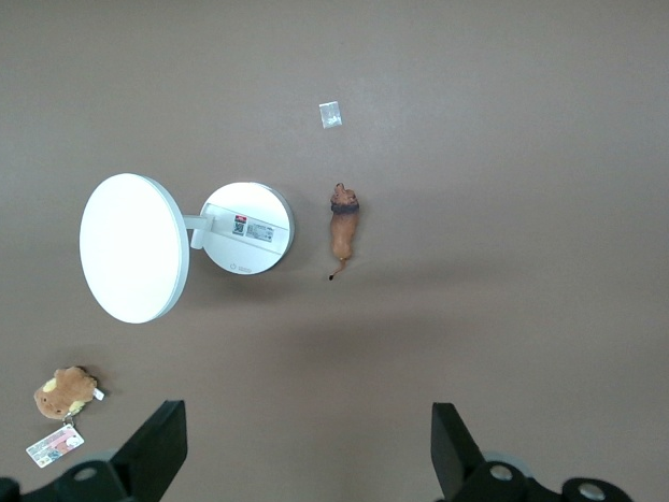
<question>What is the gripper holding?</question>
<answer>The gripper isn't holding anything.</answer>
<question>How far away does the spot at (365,8) sit from the point where this was shot?</question>
<answer>approx. 19.9 in</answer>
<question>Please report the distance between the lens and the brown tagged plush seen at (66,393).</question>
<answer>approx. 23.0 in</answer>
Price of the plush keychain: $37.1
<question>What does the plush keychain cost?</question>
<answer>$37.1</answer>
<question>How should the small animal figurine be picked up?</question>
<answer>Gently, around its body, not the tail</answer>
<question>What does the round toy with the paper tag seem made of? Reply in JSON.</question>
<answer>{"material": "plush fabric"}</answer>
